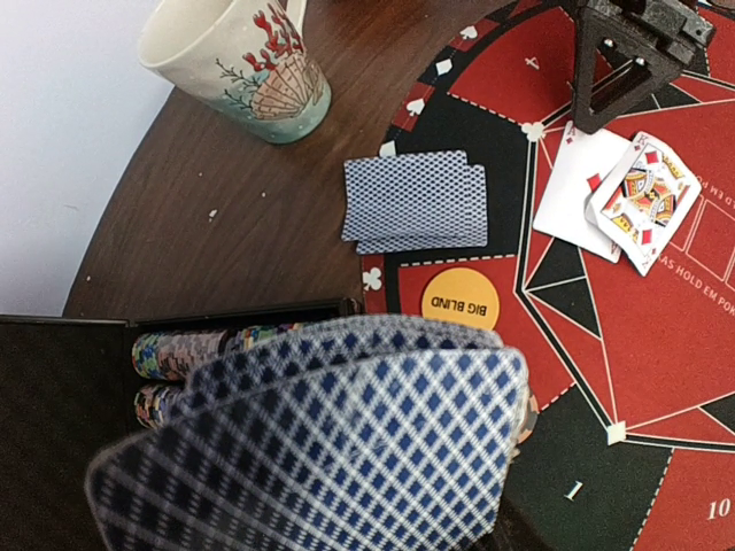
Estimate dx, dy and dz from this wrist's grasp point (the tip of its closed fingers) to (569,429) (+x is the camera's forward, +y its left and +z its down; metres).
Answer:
(0.115, -0.117, 0.036)

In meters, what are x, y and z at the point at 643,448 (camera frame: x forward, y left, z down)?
(0.190, -0.168, 0.102)

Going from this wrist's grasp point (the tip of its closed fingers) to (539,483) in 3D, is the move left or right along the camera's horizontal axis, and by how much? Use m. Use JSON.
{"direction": "right", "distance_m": 0.101}

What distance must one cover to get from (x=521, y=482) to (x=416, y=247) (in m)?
0.166

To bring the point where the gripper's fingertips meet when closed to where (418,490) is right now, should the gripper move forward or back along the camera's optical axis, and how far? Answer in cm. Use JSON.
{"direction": "back", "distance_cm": 3.5}

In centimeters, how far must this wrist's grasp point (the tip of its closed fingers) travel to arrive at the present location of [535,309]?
16.6

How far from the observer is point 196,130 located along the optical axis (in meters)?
0.338

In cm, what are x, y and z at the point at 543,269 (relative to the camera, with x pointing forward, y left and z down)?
(22.5, -10.3, -1.1)

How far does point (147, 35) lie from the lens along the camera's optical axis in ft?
0.610

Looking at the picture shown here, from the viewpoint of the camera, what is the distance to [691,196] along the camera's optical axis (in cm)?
19.4

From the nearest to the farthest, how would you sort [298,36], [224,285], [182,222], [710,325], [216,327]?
[710,325] → [298,36] → [216,327] → [224,285] → [182,222]

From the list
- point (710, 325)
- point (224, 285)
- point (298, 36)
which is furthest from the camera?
point (224, 285)

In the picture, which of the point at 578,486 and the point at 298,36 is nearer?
the point at 578,486

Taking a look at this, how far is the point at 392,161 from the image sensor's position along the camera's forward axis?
9.93 inches

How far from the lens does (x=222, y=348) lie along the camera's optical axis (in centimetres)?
24.1

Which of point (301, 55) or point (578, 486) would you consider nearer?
point (578, 486)

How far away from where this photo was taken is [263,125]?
10.28 inches

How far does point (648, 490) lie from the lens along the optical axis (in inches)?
7.26

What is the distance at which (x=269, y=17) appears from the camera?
0.185 metres

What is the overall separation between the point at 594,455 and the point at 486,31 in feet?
1.042

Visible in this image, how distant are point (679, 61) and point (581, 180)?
10.1cm

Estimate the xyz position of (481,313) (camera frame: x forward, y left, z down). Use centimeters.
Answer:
(23.0, -6.3, 1.7)

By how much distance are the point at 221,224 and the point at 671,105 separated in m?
0.372

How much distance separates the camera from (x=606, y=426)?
0.201m

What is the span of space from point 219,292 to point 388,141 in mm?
179

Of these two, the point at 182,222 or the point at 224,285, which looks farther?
the point at 182,222

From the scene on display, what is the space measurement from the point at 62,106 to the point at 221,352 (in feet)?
1.055
